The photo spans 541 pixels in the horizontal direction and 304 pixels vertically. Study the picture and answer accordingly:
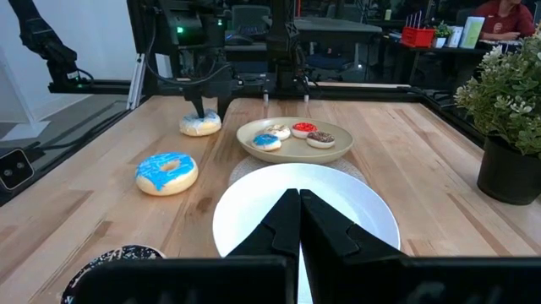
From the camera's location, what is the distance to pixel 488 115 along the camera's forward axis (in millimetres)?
337

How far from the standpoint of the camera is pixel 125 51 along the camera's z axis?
3.040 metres

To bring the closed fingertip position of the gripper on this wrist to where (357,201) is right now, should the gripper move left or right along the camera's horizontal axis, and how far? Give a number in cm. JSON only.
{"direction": "right", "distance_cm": 9.0}

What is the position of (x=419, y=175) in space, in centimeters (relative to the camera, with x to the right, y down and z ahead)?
(22.3, 3.4, 42.5)

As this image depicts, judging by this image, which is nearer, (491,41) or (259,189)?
(259,189)

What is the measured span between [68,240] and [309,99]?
60.6 centimetres

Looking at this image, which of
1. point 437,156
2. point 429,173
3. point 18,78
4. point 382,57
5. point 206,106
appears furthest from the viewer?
point 382,57

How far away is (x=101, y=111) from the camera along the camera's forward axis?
643mm

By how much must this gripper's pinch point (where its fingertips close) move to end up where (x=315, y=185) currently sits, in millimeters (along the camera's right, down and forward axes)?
(42, 23, 252)

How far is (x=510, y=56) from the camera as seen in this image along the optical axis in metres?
0.325

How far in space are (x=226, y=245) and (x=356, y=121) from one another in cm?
44.7

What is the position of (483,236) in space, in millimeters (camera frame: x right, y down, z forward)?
(239, 95, 313)

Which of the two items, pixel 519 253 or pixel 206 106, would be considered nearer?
pixel 519 253

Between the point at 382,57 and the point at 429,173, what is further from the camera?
the point at 382,57

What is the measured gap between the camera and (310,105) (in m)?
0.704

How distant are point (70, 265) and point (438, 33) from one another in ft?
9.162

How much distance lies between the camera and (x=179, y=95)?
29.68 inches

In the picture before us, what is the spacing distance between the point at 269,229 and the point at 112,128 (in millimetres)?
589

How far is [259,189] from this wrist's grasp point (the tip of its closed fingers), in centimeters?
23.9

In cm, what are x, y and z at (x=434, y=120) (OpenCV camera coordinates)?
(36.7, -7.6, 63.2)

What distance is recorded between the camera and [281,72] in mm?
716

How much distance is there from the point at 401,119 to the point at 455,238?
14.83 inches

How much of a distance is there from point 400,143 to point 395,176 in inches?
5.05

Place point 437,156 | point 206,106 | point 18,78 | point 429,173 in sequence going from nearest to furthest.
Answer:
point 429,173 → point 437,156 → point 206,106 → point 18,78

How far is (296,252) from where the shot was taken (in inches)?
2.44

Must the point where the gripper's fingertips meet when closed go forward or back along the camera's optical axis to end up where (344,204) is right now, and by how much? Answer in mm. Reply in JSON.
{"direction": "forward", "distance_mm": 230}

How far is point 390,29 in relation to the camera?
9.868ft
